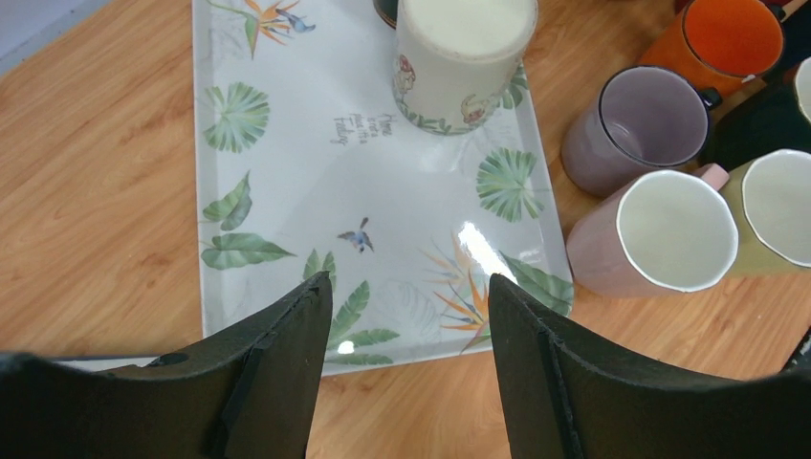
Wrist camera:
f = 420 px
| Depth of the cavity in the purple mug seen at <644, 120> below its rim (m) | 0.07 |
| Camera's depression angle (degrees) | 76 |
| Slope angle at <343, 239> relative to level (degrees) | 0 |
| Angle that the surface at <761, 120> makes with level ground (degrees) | 82 |
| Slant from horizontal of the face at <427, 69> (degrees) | 85 |
